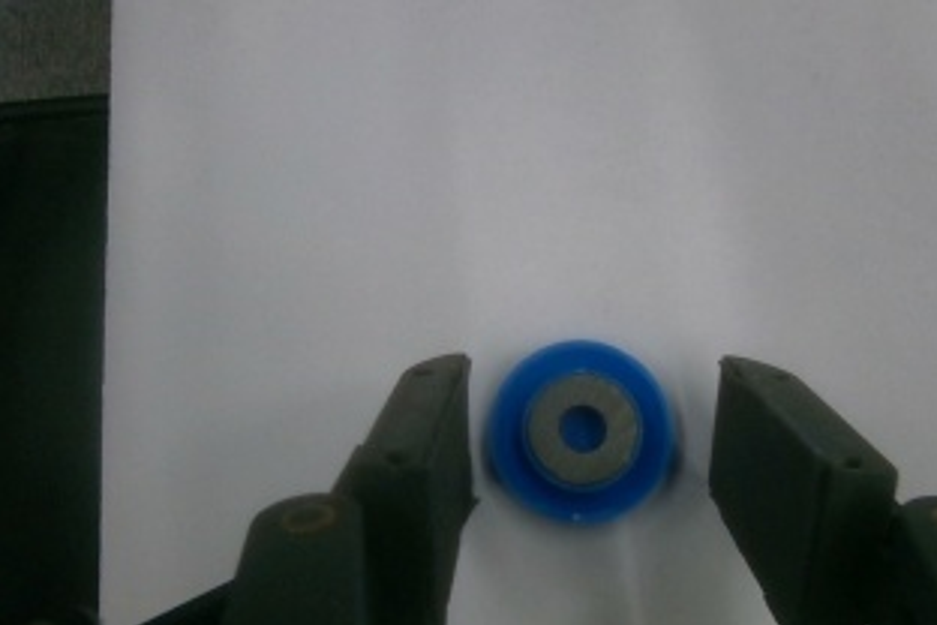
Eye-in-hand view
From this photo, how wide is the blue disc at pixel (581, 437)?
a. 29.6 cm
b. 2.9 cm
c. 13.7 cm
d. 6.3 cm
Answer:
b.
